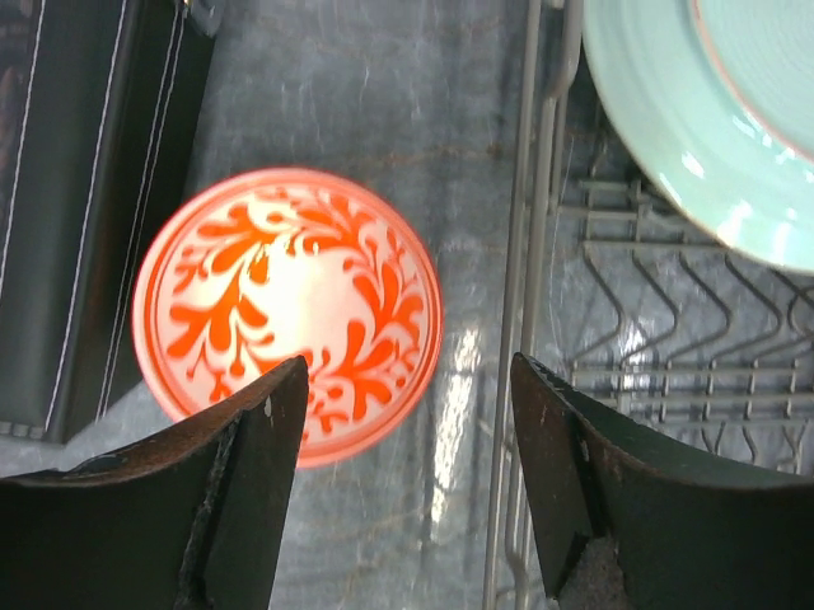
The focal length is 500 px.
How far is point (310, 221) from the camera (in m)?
0.216
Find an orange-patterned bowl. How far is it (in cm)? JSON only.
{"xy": [284, 263], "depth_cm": 22.5}
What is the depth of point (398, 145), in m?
0.241
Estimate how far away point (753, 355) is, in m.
0.294
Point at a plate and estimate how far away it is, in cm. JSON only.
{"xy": [735, 178], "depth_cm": 18.7}
